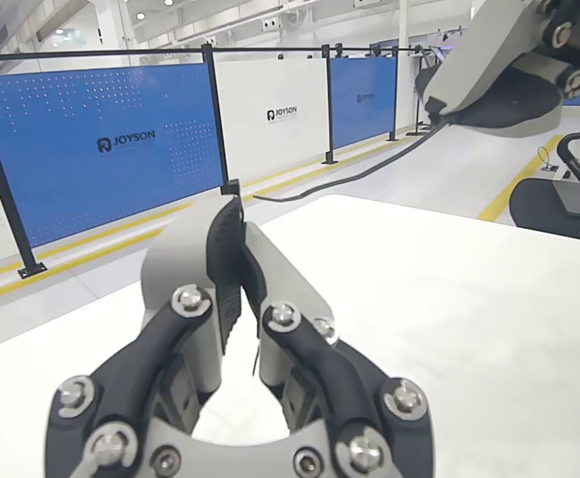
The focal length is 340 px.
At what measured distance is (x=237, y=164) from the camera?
2716 millimetres

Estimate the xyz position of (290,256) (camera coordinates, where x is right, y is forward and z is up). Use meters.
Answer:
(0.001, 0.552, -0.027)

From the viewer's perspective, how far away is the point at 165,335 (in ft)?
0.265

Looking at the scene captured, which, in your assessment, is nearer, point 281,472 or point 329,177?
point 281,472

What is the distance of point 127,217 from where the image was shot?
227.2 cm

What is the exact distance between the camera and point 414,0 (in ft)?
15.096

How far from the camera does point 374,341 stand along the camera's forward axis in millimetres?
373

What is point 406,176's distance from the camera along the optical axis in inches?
112.39

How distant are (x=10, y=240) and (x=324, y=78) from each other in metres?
2.765

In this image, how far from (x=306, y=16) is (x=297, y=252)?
6.007 metres

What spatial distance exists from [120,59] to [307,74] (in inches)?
60.95

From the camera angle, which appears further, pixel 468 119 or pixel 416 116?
pixel 416 116

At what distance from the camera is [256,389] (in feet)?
1.036

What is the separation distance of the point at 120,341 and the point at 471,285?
16.94 inches

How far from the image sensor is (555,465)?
0.815 ft

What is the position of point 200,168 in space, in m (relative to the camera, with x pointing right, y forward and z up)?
(-0.647, 2.423, 0.517)

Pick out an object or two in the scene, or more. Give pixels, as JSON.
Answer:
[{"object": "small black stub", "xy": [232, 191]}]

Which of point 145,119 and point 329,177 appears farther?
point 329,177
